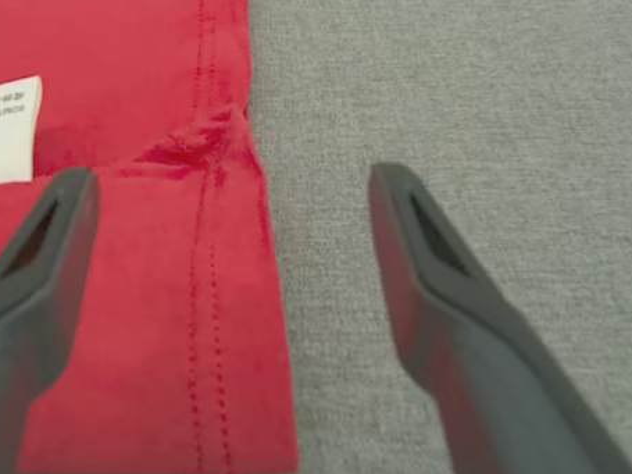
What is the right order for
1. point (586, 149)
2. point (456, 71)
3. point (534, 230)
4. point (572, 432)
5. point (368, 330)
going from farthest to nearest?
point (456, 71) > point (586, 149) > point (534, 230) > point (368, 330) > point (572, 432)

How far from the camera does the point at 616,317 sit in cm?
17.2

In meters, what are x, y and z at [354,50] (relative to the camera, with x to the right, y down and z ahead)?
(0.014, -0.063, 0.232)

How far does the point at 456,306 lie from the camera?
3.32 inches

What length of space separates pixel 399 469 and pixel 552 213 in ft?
0.269

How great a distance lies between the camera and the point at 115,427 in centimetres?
12.9

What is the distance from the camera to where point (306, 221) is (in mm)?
180

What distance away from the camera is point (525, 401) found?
7.5 cm

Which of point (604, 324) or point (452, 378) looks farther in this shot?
point (604, 324)

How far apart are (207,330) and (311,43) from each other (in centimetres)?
13.2

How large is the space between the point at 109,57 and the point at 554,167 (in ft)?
0.453

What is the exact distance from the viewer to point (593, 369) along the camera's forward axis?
162 mm

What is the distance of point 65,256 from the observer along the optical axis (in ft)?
0.279

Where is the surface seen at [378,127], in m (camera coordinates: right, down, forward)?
(0.019, -0.033, 0.207)

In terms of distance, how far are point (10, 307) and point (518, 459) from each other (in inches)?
2.16

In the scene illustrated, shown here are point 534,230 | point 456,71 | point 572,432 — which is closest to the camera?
point 572,432

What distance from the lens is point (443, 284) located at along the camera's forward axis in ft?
0.284

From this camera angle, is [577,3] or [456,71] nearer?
[456,71]

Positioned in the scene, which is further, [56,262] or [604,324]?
[604,324]

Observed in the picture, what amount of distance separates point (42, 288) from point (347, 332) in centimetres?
9.2

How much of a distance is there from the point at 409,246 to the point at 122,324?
0.066 metres

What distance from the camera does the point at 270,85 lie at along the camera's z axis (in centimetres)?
21.6

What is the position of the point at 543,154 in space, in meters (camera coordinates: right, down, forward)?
(0.064, -0.024, 0.205)
